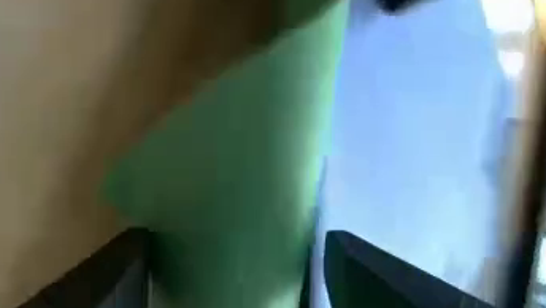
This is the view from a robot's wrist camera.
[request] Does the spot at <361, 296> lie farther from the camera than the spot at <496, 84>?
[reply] No.
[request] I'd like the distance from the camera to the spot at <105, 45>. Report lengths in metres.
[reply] 0.126 m.
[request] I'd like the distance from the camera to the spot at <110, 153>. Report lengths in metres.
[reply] 0.129 m.
